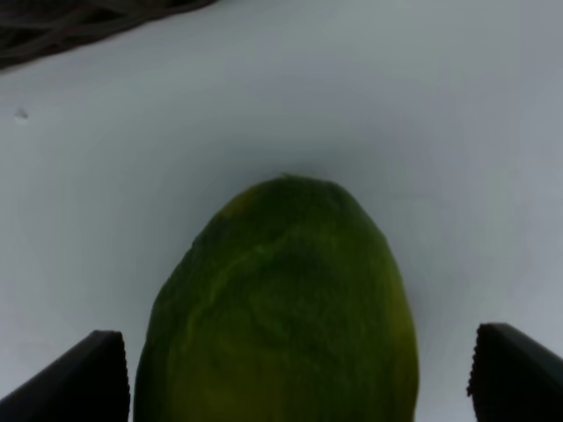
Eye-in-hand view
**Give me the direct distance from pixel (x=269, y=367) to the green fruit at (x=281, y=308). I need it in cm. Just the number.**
1.1

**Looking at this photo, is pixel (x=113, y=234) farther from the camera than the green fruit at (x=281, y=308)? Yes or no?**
Yes

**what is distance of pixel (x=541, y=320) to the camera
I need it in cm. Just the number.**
13.5

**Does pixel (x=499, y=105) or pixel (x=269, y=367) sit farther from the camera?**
pixel (x=499, y=105)

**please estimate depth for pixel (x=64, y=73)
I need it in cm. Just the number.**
12.9

